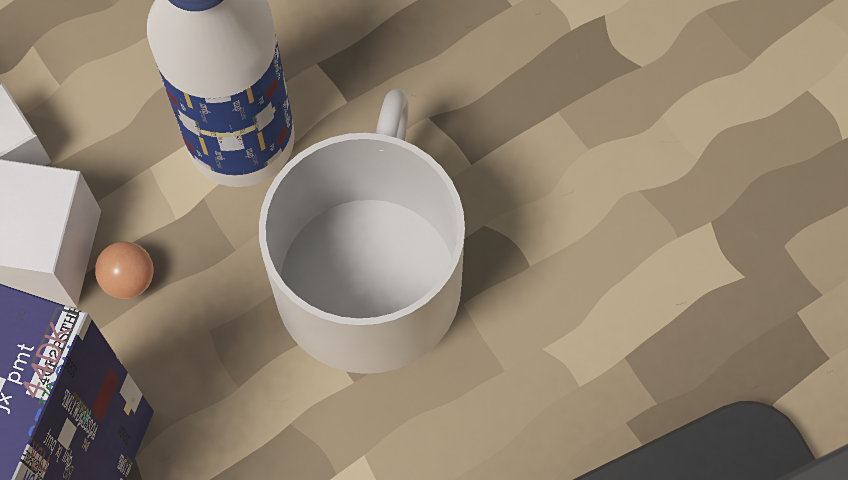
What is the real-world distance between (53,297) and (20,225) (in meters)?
0.05

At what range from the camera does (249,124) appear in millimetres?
706

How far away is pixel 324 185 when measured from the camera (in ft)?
2.40

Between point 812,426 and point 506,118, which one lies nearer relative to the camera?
point 812,426

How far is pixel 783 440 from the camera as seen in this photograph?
2.336 feet

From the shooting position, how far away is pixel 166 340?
0.74 m

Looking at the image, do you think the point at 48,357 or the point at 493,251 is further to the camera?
the point at 493,251

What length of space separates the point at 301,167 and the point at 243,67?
60mm

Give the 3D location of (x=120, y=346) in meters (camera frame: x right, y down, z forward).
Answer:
(-0.145, 0.051, 0.739)

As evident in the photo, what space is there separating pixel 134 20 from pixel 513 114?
7.97 inches

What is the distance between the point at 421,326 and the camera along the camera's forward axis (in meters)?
0.69

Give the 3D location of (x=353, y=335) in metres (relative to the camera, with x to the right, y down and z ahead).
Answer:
(-0.031, 0.042, 0.677)

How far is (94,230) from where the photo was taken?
0.76 m

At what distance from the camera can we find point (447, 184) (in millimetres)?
685

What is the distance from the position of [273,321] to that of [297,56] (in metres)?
0.14

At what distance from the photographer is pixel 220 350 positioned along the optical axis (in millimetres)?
738
